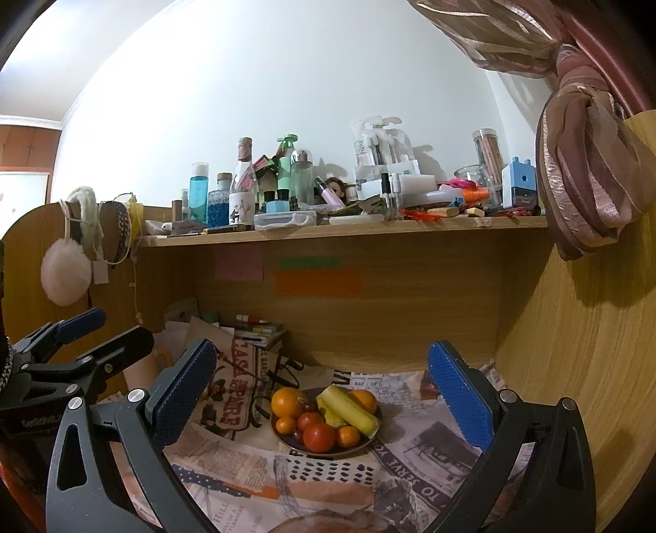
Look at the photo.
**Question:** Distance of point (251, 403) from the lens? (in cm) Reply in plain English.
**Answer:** The estimated depth of point (251, 403) from the camera is 44.7 centimetres.

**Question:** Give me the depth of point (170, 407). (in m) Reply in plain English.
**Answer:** From where the picture was taken, point (170, 407) is about 0.060 metres away.

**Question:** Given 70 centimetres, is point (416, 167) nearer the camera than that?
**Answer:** Yes

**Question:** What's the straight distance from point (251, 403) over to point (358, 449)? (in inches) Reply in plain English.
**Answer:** The distance from point (251, 403) to point (358, 449) is 9.3 inches.

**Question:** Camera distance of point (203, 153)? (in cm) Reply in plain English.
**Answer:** From the lens, point (203, 153) is about 61.9 centimetres away.

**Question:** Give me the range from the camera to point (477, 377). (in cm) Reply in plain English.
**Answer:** The range from the camera to point (477, 377) is 7.3 centimetres.

